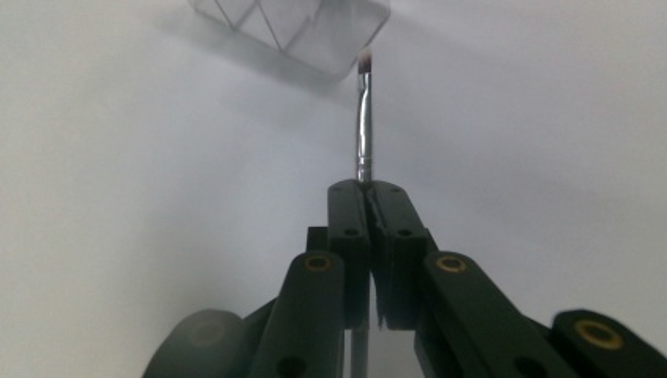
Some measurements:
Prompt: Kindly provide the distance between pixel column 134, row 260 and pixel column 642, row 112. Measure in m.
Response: about 0.267m

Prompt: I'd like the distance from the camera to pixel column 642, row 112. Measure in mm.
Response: about 161mm

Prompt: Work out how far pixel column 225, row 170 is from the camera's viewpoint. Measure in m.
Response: about 0.192m

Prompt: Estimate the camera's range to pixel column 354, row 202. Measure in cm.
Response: about 7.8cm

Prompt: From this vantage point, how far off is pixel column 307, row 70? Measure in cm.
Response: about 20.0cm

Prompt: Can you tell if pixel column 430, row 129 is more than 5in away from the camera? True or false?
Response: true

